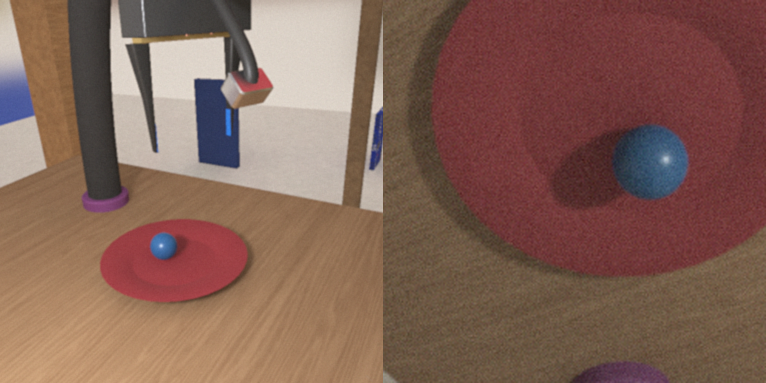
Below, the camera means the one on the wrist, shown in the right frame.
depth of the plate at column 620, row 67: 10.4 inches
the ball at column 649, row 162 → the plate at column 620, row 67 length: 2.1 inches
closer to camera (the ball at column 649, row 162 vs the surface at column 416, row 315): the ball at column 649, row 162
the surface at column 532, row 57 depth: 10.2 inches
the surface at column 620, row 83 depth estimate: 10.6 inches
